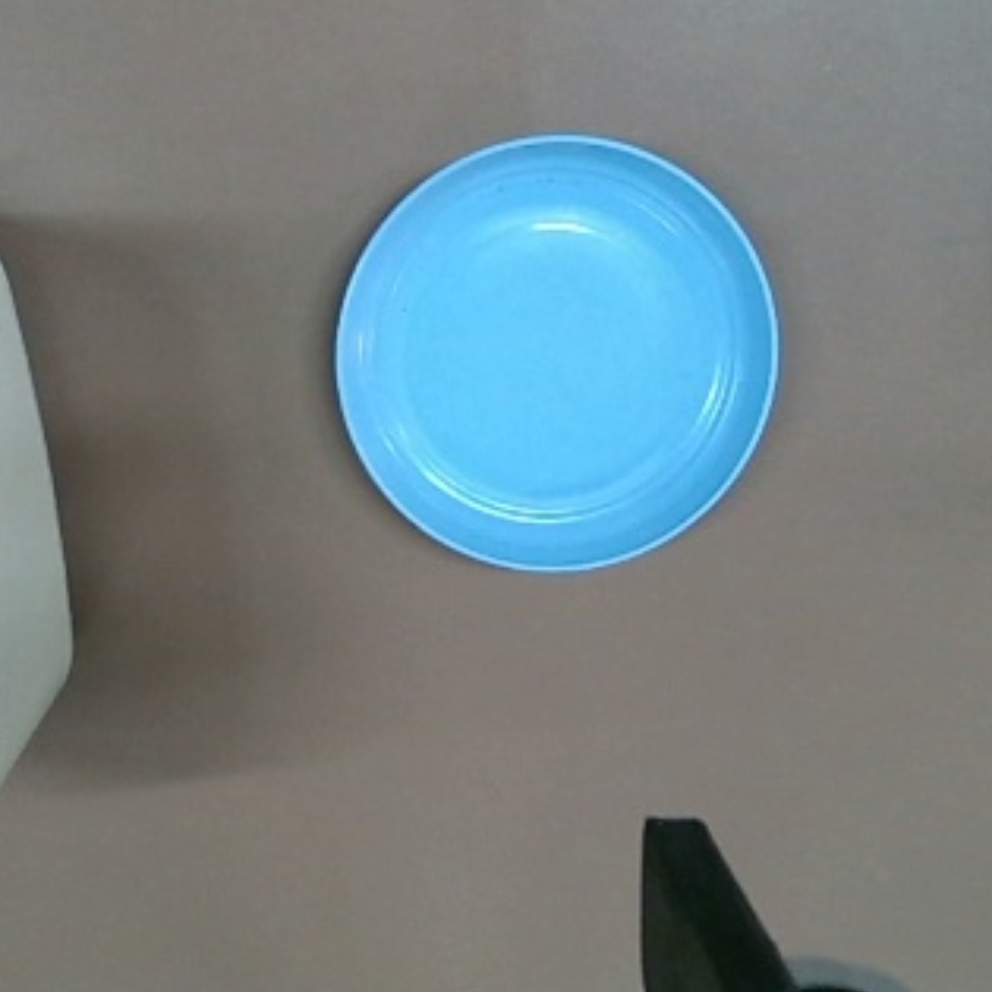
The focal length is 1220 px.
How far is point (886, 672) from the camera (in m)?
0.600
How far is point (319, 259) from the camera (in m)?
0.567
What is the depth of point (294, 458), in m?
0.583
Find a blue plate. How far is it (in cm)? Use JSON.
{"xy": [555, 341], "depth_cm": 56.5}
